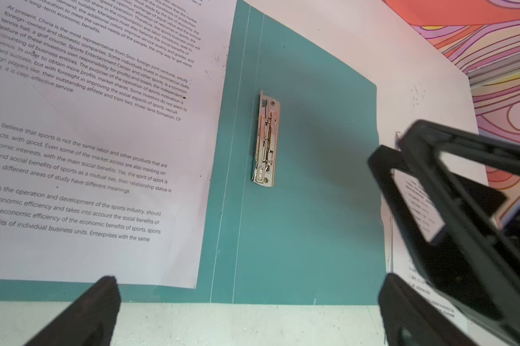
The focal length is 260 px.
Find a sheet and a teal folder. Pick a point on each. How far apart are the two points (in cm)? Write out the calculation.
Sheet: at (41, 119), depth: about 19.0 cm
Teal folder: at (293, 239), depth: about 28.6 cm
Gap in the image plane: about 22.9 cm
Depth gap = 28.6 - 19.0 = 9.6 cm
Straight-line distance = sqrt(gap in the image plane^2 + depth gap^2) = sqrt(22.9^2 + 9.6^2) = 24.8 cm
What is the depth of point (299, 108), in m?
0.336
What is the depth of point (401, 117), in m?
0.474
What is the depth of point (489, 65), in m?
0.719
